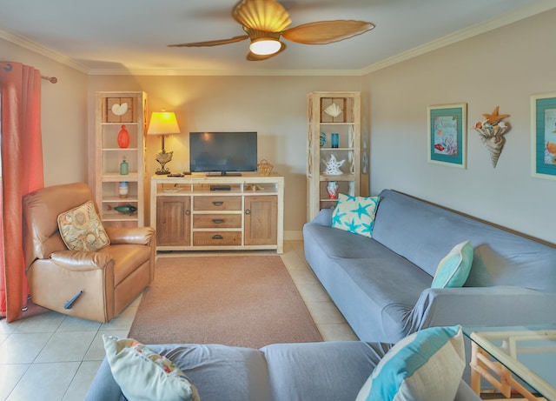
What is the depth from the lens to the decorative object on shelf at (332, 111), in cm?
558.2
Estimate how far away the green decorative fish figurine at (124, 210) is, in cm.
544.1
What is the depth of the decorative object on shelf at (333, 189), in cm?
573.8
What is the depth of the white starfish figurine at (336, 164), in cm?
568.4
